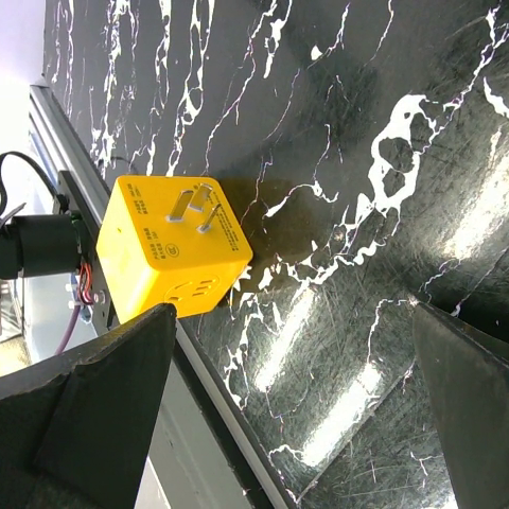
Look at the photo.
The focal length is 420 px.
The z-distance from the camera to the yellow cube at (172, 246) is 20.1 cm.
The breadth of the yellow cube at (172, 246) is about 8.7 cm.
